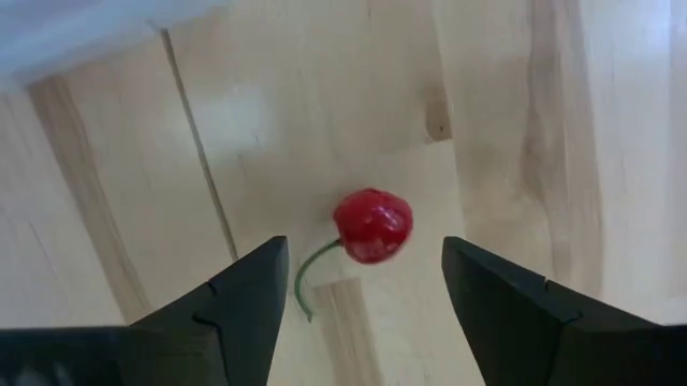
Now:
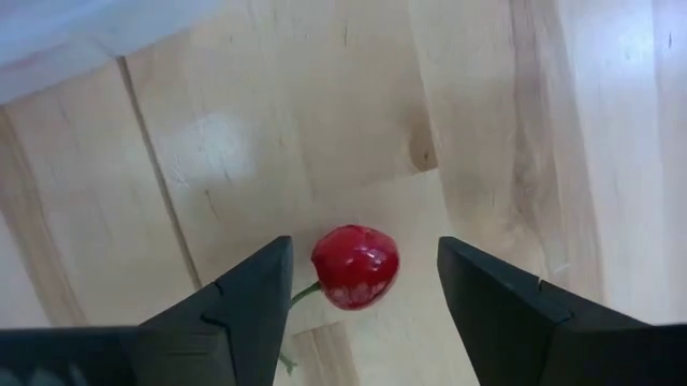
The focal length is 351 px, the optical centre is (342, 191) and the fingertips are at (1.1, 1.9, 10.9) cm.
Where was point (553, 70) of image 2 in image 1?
[568, 49]
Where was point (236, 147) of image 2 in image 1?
[265, 116]
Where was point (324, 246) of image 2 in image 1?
[345, 206]
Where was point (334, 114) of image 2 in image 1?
[356, 86]
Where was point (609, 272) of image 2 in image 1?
[610, 244]
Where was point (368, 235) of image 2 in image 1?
[385, 198]
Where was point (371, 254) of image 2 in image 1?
[387, 214]
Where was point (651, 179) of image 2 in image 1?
[657, 158]
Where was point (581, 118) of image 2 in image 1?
[592, 96]
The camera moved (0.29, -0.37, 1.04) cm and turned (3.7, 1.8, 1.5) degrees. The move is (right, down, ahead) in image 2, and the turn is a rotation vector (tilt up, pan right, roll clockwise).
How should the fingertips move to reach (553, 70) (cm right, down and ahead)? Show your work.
Match in image 1: (568, 49)
Lens distortion: small, but the shift is too small to rely on once the turn is undone
Depth ≈ 11.9 cm
Right of the camera ≈ 7.3 cm
Down from the camera ≈ -4.2 cm
Offset = (right, down, depth) - fingertips = (7.3, -4.2, 11.9) - (1.1, 1.9, 10.9) = (6.2, -6.1, 1.0) cm
Between the fingers? no
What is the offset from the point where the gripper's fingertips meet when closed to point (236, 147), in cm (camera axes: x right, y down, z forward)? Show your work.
Match in image 1: (265, 116)
Lens distortion: small
Without the rotation = (265, 116) rotated by (-3.7, -1.8, -1.5) degrees = (253, 141)
Shift in x = 253 - 236 = 17 px
Pixels from centre = 253 - 342 = -89 px
Depth = (focal length × move right - pixels from centre × move ahead) / shift = (351 × 0.29 - (-89) × 1.04) / 17 = (101.79 - (-92.56)) / 17 = 194.35 / 17 = 11.4 cm
Right of the camera = (x - centre x) × depth / focal length = (236 - 342) × 11.4 / 351 = -3.4 cm
Down from the camera = (y - centre y) × depth / focal length = (147 - 191) × 11.4 / 351 = -1.4 cm
Offset = (right, down, depth) - fingertips = (-3.4, -1.4, 11.4) - (1.1, 1.9, 10.9) = (-4.5, -3.3, 0.5) cm
Between the fingers? no
